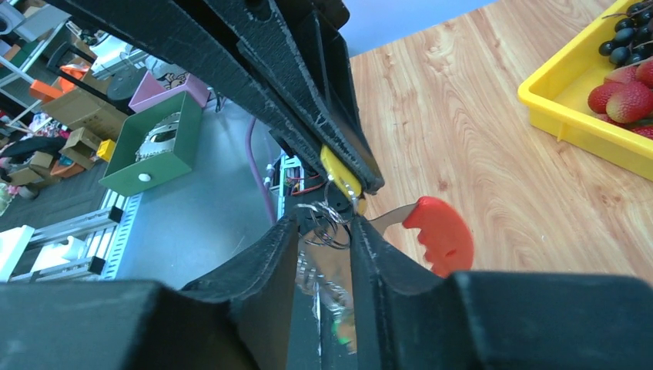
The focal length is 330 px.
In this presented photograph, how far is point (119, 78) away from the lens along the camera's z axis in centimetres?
154.0

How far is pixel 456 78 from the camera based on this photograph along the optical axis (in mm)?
525

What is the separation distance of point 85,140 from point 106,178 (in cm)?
244.5

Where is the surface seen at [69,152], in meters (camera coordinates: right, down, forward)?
(-1.998, -0.243, 2.578)

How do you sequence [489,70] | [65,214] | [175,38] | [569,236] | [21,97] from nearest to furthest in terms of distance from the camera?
[175,38]
[569,236]
[489,70]
[65,214]
[21,97]

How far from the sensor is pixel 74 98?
2449mm

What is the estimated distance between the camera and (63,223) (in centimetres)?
72.1

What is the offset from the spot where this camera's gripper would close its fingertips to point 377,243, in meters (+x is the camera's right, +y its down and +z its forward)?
(0.023, 0.001, -0.044)

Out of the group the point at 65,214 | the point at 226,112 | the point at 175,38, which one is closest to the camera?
the point at 175,38

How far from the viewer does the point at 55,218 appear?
8.177 feet

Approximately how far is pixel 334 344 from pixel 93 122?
296.3 cm

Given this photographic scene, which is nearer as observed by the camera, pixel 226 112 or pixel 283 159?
pixel 283 159

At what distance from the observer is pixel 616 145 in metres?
0.34

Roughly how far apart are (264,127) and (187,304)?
631 mm

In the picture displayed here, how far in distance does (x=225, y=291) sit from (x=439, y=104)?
50.7cm

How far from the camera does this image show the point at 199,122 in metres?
0.75

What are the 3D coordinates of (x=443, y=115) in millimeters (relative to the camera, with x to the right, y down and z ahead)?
(182, -102, 497)

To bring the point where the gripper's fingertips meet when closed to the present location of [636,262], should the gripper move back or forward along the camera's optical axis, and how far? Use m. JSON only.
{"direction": "forward", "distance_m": 0.163}

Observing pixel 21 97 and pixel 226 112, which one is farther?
pixel 21 97

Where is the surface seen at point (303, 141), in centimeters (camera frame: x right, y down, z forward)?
(-0.7, -1.6, 12.7)

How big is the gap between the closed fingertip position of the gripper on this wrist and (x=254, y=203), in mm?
420

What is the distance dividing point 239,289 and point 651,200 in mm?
440

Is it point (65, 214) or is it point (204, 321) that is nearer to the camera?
point (204, 321)

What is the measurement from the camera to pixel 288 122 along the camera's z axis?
0.12 metres

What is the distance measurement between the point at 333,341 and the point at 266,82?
1.130ft

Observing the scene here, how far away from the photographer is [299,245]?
0.478 ft

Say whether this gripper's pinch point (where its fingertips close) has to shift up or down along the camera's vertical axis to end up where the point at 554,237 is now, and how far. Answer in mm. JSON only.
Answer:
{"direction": "down", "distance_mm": 40}
